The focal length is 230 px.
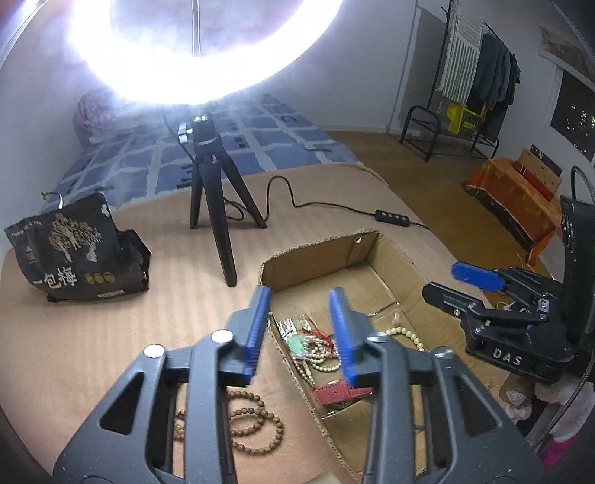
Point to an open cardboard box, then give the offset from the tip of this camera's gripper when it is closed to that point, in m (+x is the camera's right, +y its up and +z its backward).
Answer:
(386,260), offset (0.116, 0.001, -0.153)

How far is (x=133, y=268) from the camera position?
0.228 meters

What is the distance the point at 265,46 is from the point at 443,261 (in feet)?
1.335

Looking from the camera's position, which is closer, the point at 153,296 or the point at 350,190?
the point at 153,296

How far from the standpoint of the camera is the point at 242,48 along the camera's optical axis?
147 mm

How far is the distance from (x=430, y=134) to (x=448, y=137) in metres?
0.215

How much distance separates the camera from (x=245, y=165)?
52.0 cm

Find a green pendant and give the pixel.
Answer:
(296, 345)

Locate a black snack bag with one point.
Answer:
(74, 249)

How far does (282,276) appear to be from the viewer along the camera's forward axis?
26.1 centimetres

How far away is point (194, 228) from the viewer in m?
0.347

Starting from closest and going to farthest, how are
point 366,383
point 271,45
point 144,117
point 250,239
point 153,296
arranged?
1. point 366,383
2. point 271,45
3. point 153,296
4. point 250,239
5. point 144,117

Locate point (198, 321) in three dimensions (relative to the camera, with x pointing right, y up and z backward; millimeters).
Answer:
(-118, -102, -240)

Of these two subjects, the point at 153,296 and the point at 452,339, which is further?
the point at 153,296

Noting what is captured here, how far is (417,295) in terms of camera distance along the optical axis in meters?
0.245

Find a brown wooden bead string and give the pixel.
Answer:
(255, 420)

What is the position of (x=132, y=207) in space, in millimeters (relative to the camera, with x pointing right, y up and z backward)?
(-329, 55, -365)

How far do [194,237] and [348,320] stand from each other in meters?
0.309

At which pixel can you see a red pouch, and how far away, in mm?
[340, 394], 150 mm

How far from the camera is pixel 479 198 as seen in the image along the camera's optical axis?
120.8cm

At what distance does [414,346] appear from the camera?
0.755ft

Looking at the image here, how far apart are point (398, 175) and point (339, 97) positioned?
76.5cm

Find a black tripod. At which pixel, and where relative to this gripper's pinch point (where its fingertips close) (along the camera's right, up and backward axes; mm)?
[211, 185], offset (-94, 88, -103)
